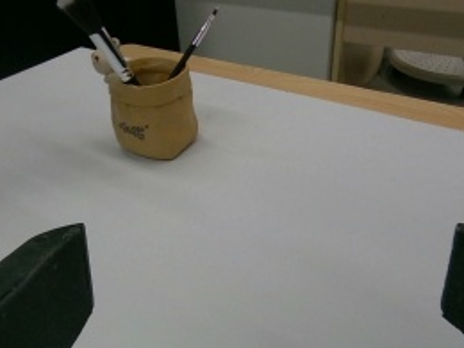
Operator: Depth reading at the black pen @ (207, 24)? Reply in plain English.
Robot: Approximately 34.9 cm.
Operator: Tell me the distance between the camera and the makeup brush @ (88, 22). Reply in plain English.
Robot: Estimated at 30.4 cm.
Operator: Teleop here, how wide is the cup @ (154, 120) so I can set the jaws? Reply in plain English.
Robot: Probably around 7.9 cm.
